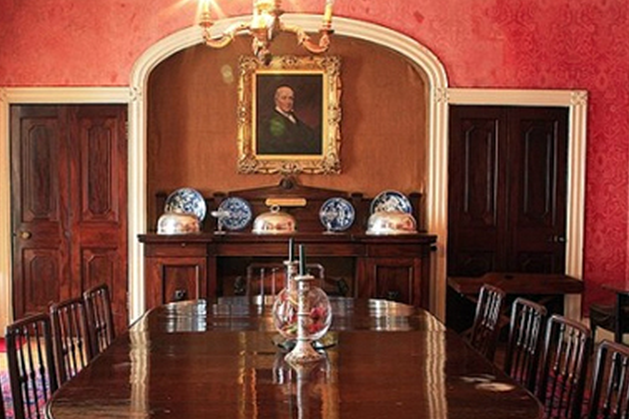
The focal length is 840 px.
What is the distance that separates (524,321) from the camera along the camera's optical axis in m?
3.51

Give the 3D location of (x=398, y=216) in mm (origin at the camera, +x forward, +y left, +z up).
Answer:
(7178, -714, -67)

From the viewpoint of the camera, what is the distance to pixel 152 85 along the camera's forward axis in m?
7.81

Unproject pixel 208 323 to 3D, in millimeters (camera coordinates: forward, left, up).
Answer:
(3780, 482, -519)

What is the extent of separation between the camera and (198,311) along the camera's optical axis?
13.7 feet

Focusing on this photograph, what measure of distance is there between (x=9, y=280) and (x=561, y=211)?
5.02 m

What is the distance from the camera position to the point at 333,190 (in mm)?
7772

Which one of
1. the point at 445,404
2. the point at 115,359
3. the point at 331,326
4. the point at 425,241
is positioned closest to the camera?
the point at 445,404

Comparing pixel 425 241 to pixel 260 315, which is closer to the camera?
pixel 260 315

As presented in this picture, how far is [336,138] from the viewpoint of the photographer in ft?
25.4

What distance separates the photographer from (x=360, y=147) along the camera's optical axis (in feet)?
25.7

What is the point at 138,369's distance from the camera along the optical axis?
2.75 m

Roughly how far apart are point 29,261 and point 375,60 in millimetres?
3669

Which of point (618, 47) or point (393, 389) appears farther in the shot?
point (618, 47)

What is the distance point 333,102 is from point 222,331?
4493mm

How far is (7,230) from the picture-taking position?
294 inches

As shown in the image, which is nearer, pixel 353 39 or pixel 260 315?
pixel 260 315

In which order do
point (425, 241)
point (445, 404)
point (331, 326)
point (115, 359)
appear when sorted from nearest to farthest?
point (445, 404)
point (115, 359)
point (331, 326)
point (425, 241)

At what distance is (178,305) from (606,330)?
3.97 metres

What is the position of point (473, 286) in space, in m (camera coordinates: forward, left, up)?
(6.91, -1.30, -0.64)

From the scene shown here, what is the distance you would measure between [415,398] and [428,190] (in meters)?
5.31

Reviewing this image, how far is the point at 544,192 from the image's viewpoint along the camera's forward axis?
25.0 ft

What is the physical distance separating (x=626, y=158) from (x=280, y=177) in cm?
310
